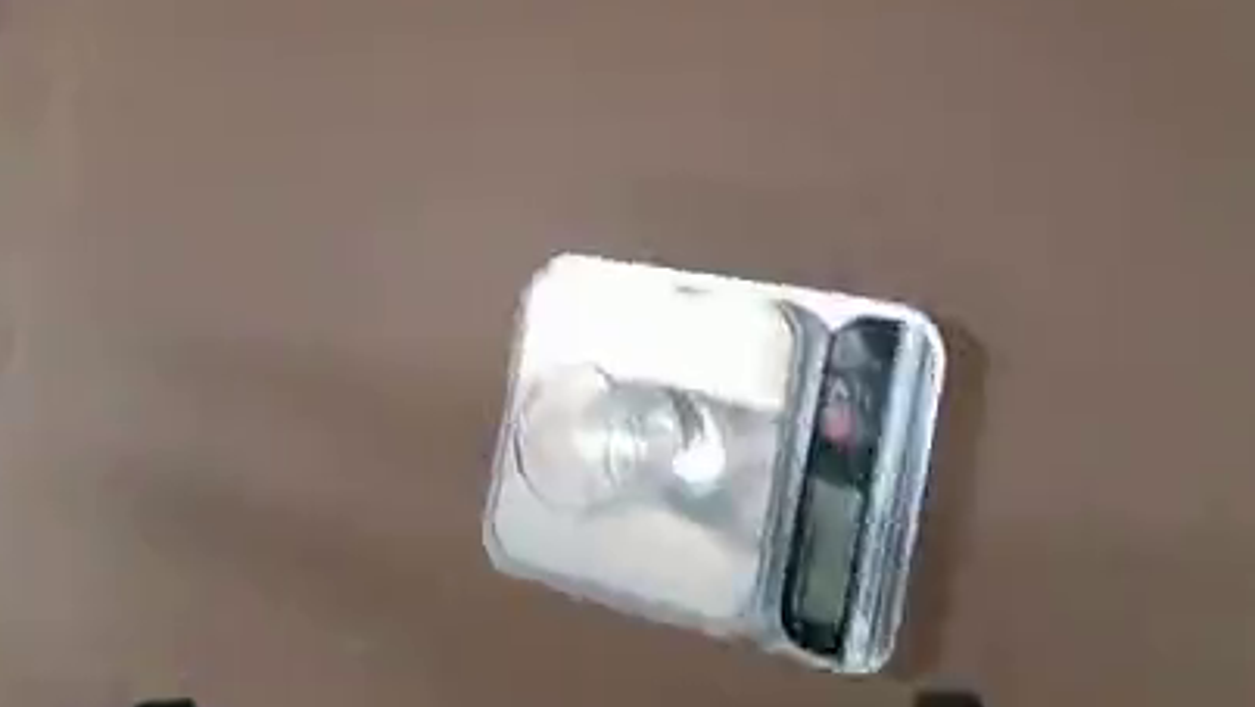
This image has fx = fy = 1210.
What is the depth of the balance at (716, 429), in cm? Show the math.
True size ~ 14.5 cm
Opposite edges: (685, 623), (741, 282)
Size in pixels = sqrt((741 - 685)**2 + (623 - 282)**2) = 346 px
Distance from the camera = focal length * true size / size in pixels = 1210 * 14.5 / 346 = 50.7 cm
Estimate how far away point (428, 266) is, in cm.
65.7
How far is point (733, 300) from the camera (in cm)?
51.3
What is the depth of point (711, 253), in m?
0.561
